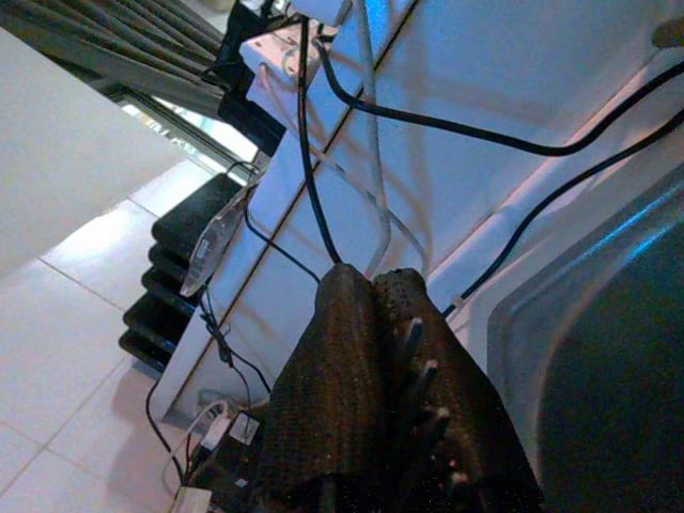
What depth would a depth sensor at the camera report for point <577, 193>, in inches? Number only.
13.7

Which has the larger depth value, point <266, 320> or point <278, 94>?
point <266, 320>

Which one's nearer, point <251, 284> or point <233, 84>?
point <233, 84>

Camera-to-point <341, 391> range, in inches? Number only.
2.4

